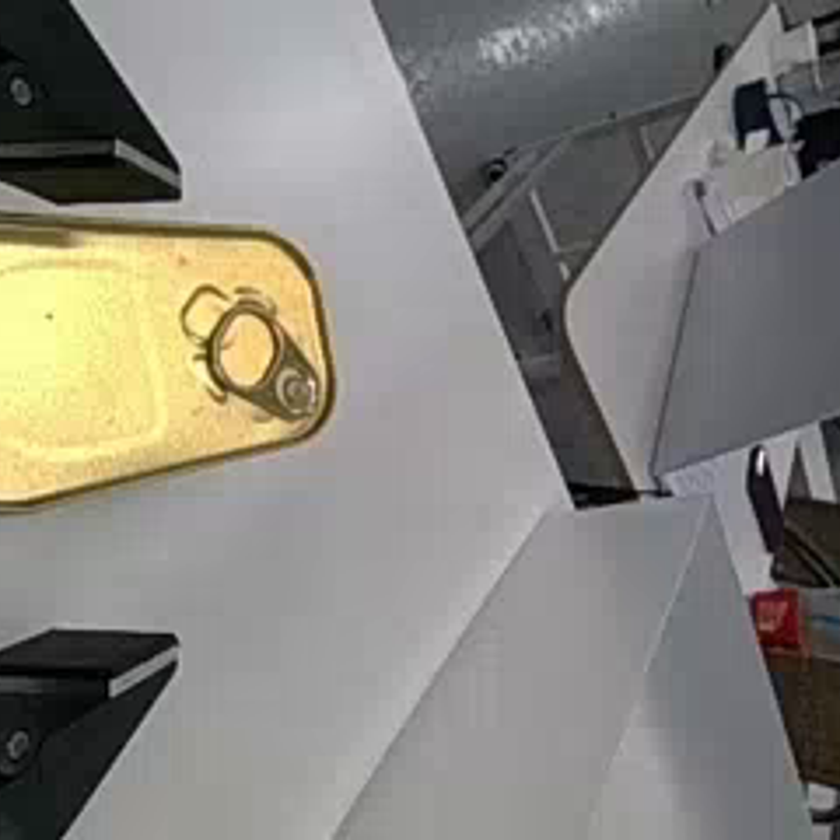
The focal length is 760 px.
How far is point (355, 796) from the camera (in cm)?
26.7
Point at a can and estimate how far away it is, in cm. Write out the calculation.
Position in the image: (106, 358)
Edges: (108, 222), (108, 484)
Size in pixels = 484 - 222 = 262 px
Physical size ≈ 5.5 cm
Distance from the camera = focal length × physical size / size in pixels = 760 × 5.5 / 262 = 16.0 cm
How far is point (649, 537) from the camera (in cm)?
33.5
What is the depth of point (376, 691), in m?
0.28
